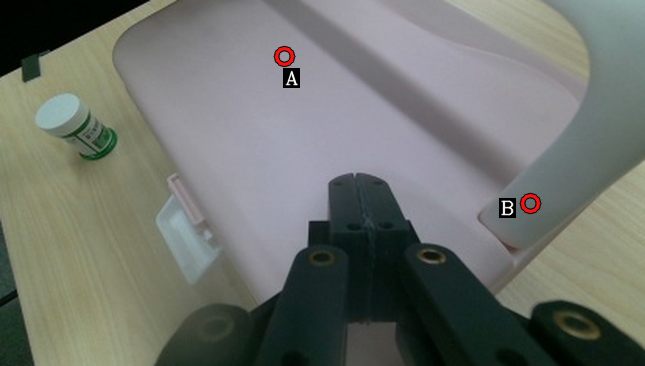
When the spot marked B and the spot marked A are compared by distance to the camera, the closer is the spot marked B.
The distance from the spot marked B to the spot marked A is 5 inches.
